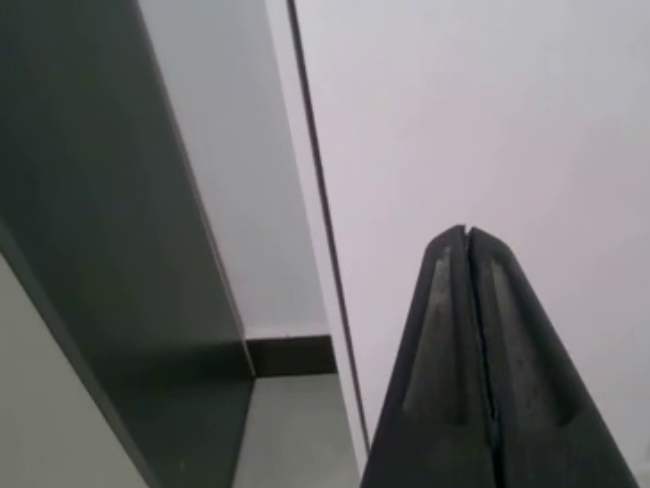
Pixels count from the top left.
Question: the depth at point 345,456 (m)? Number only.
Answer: 0.711

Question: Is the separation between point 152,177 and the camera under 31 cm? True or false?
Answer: False

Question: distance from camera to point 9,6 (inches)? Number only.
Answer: 15.3

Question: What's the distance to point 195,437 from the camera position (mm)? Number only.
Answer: 619

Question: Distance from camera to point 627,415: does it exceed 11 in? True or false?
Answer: True

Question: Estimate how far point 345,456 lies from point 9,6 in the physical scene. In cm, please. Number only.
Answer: 55.2

